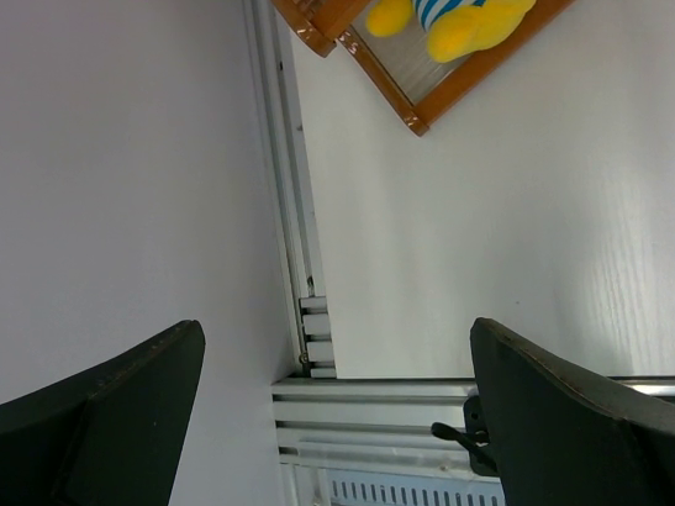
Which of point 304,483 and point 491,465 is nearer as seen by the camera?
point 491,465

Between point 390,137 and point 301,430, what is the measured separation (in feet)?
1.044

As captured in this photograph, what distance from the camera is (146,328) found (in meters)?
0.400

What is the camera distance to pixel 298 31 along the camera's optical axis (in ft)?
0.963

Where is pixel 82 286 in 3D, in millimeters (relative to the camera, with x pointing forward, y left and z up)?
(353, 190, -25)

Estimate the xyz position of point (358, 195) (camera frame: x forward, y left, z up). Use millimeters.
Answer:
(471, -20, 55)

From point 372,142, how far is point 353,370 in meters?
0.225

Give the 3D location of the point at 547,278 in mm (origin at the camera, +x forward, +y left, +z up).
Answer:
(399, -174, -21)

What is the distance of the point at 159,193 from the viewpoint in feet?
1.416

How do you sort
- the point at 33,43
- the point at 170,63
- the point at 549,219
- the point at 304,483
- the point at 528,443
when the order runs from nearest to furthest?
the point at 528,443
the point at 33,43
the point at 549,219
the point at 170,63
the point at 304,483

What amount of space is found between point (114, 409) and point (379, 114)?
1.338ft

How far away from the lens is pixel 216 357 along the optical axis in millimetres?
468

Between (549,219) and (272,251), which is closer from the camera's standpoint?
(549,219)

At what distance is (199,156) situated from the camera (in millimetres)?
482

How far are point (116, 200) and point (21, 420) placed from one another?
0.352 m

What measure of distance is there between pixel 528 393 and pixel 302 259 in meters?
0.437

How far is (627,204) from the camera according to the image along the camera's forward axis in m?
0.371

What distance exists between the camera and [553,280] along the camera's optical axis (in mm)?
398

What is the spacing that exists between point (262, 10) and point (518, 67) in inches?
11.73

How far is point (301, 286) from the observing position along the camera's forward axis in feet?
1.752

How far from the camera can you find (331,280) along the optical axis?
49.0 centimetres

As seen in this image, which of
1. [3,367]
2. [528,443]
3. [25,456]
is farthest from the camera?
[3,367]

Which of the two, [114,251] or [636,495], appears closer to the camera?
[636,495]
